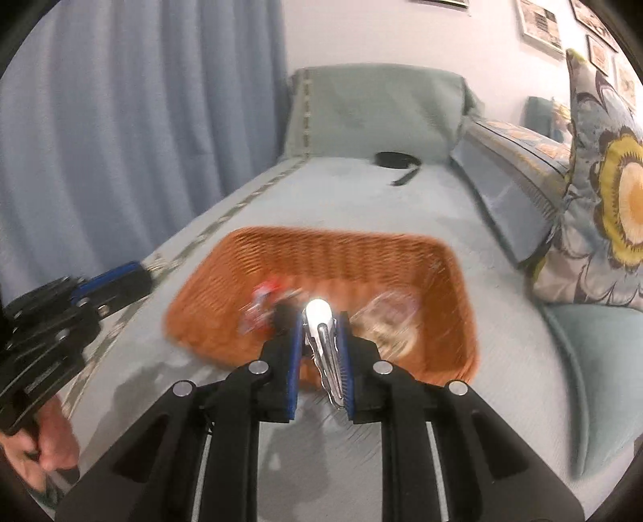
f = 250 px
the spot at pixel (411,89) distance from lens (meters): 0.794
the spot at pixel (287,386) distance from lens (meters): 0.073
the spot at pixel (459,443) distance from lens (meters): 0.046
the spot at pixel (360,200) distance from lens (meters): 0.555
